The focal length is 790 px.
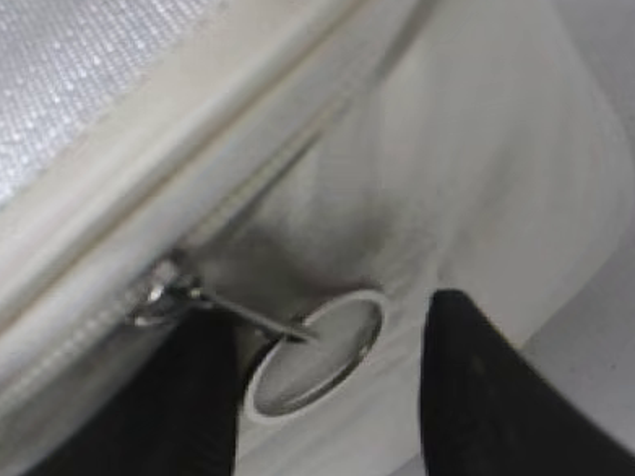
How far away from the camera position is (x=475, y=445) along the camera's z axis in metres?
0.087

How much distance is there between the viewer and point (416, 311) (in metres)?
0.153

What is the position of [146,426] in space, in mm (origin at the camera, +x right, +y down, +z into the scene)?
(-18, 19, 85)

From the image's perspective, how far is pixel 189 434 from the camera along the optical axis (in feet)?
0.292

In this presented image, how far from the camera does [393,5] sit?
0.098 m

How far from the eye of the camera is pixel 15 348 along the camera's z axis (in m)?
0.104

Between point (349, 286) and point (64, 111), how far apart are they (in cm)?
5.2

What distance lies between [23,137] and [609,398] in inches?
6.37

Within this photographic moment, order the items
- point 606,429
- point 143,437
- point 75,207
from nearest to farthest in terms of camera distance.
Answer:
point 143,437
point 75,207
point 606,429

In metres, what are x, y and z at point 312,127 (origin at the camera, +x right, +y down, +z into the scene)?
(-0.001, -0.014, 0.103)

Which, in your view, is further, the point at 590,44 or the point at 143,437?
the point at 590,44

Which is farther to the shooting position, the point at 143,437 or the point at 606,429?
the point at 606,429

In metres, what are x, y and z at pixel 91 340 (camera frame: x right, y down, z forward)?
(-0.029, 0.013, 0.106)

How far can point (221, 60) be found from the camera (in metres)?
0.098

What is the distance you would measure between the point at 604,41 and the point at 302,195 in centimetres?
16.5

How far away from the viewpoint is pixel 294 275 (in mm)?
120

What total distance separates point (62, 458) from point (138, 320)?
30 millimetres

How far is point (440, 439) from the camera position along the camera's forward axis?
0.343 ft

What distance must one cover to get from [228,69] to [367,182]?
30mm

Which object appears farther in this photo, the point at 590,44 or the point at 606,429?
the point at 590,44

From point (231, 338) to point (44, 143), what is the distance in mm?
39

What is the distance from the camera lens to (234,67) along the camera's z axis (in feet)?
0.317

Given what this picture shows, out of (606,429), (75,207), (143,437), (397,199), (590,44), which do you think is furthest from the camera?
(590,44)
